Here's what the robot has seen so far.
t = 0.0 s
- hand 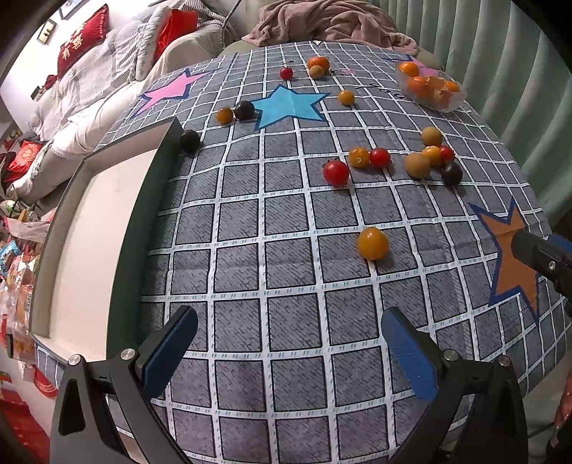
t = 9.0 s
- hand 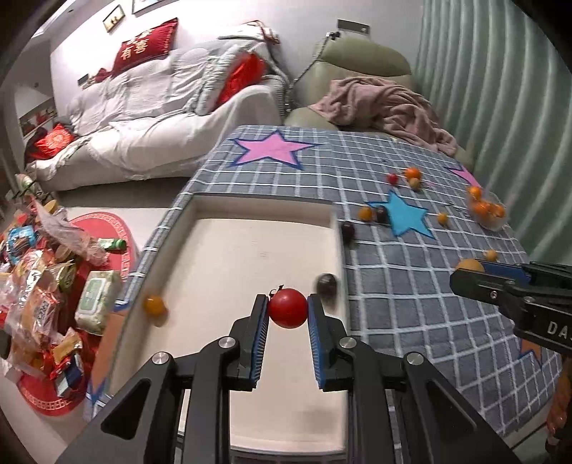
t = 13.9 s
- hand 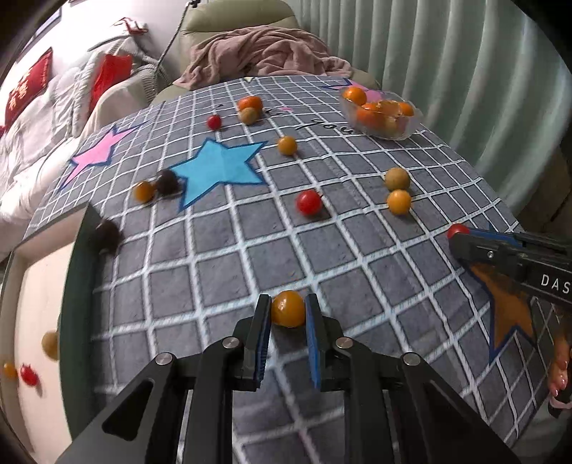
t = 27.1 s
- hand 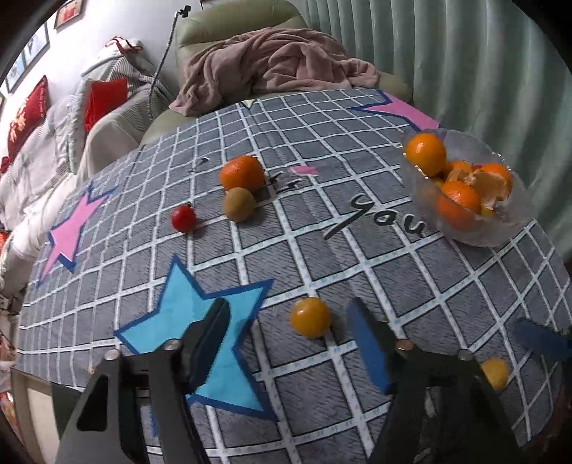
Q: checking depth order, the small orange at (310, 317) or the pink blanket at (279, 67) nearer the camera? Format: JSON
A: {"result": "small orange"}
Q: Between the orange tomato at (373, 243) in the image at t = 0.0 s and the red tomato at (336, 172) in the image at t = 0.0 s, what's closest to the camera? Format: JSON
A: {"result": "orange tomato"}
